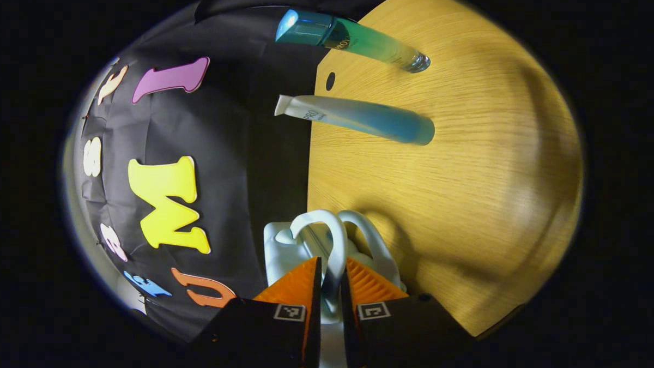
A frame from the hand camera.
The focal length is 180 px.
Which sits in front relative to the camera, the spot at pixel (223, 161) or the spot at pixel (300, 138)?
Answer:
Of the spot at pixel (300, 138) and the spot at pixel (223, 161), the one nearer the lens is the spot at pixel (223, 161).
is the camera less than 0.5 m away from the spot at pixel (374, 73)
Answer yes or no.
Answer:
yes
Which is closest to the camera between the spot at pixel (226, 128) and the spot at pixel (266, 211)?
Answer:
For the spot at pixel (226, 128) versus the spot at pixel (266, 211), closer to the camera is the spot at pixel (226, 128).
